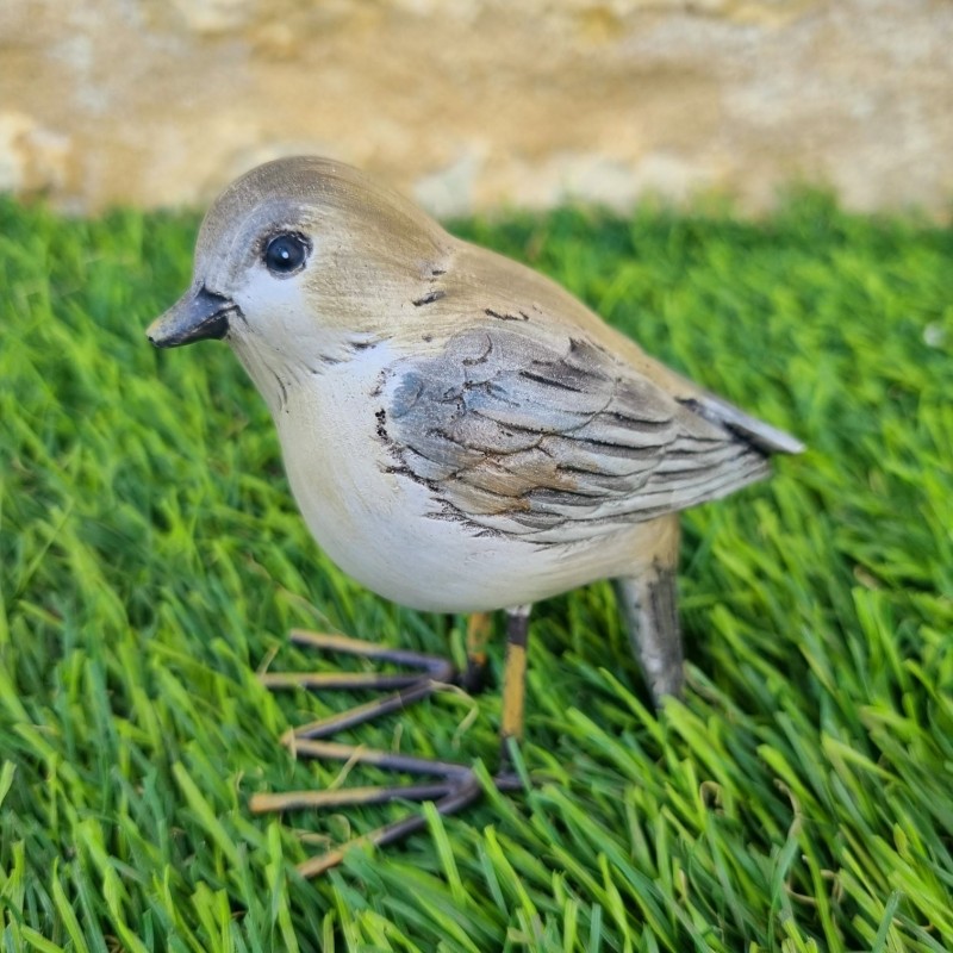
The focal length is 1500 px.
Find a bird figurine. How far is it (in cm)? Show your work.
Pixel: (450, 443)
Endpoints: (266, 163), (653, 699)
Size in the image = √((653 - 266)² + (699 - 163)²) = 661 px
Physical size ≈ 14.0 cm
Distance = focal length · physical size / size in the image = 1500 · 14.0 / 661 = 31.8 cm
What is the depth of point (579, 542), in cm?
33.3
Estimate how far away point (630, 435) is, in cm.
33.0
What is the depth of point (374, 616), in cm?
41.9
